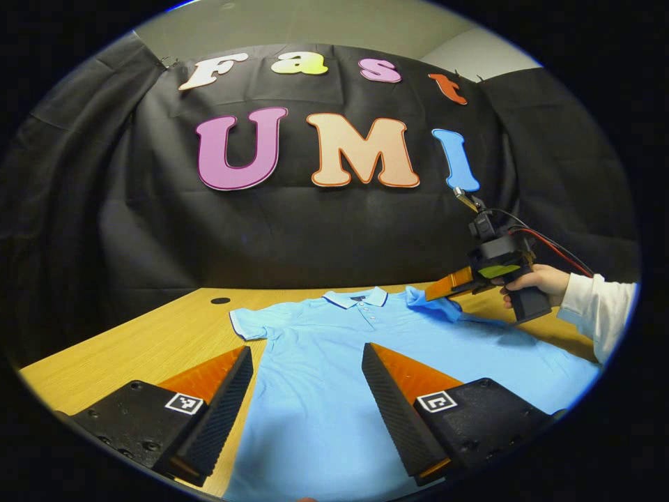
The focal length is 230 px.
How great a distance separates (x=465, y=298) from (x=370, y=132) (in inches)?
24.18

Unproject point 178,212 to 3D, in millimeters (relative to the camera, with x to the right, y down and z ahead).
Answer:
(-473, -140, 552)

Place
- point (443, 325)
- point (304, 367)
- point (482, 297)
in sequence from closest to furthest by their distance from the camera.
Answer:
point (304, 367) → point (443, 325) → point (482, 297)

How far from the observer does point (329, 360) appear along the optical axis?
0.244 meters

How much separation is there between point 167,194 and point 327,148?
52.6cm

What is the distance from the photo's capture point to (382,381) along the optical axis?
9.9 cm

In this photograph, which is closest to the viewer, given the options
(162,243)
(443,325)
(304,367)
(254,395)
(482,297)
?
(254,395)

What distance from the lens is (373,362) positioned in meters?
0.122

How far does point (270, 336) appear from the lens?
308 millimetres

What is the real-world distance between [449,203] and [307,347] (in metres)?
0.673

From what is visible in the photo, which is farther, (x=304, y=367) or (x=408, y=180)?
(x=408, y=180)

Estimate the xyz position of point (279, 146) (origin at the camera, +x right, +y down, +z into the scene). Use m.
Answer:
(-0.155, -0.360, 0.592)

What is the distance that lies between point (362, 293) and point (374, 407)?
39.9 cm

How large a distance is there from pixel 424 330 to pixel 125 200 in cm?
92.4

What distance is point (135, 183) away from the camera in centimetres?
49.1

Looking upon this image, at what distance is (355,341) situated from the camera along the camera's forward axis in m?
0.293

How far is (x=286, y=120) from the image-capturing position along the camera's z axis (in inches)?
23.32

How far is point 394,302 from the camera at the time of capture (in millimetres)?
469

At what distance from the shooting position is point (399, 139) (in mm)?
639

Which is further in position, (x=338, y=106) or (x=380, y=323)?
(x=338, y=106)

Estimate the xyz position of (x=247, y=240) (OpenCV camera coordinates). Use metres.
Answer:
(-0.250, -0.037, 0.606)

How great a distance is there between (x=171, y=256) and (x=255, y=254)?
0.286m

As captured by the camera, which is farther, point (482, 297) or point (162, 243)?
point (162, 243)
